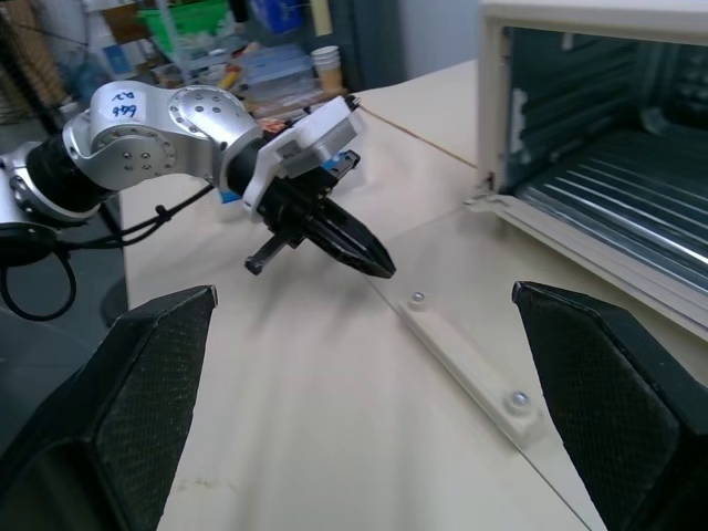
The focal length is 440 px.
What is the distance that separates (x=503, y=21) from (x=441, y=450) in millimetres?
279

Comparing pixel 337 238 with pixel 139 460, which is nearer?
pixel 139 460

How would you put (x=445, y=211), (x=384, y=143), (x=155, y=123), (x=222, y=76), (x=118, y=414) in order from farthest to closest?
(x=222, y=76), (x=384, y=143), (x=445, y=211), (x=155, y=123), (x=118, y=414)

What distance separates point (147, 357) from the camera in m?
0.07

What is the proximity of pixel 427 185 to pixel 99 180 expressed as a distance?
1.019 ft

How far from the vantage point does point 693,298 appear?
9.69 inches

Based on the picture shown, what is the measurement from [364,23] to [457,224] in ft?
2.56

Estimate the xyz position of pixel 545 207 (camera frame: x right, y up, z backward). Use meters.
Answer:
(0.158, 0.045, -0.344)

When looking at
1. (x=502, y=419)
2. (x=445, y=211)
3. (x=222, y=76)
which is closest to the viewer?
(x=502, y=419)

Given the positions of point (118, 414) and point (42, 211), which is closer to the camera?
point (118, 414)

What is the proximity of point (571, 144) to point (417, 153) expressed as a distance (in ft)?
0.64

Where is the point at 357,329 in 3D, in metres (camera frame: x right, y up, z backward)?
(0.009, -0.049, -0.327)

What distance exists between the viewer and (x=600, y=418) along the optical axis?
7.1 centimetres

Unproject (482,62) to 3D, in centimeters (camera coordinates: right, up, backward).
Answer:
(10.1, 14.8, -32.0)

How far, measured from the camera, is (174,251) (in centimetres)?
45.8

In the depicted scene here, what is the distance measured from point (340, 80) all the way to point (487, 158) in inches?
33.50

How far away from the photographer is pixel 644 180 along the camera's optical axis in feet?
1.11

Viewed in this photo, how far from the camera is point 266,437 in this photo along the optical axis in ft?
0.89

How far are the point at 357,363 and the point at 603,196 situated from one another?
0.23 meters

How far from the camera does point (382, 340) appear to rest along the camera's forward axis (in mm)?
314

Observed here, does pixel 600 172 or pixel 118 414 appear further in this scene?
pixel 600 172

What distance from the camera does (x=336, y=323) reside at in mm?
336

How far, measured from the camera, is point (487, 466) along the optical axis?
0.23m
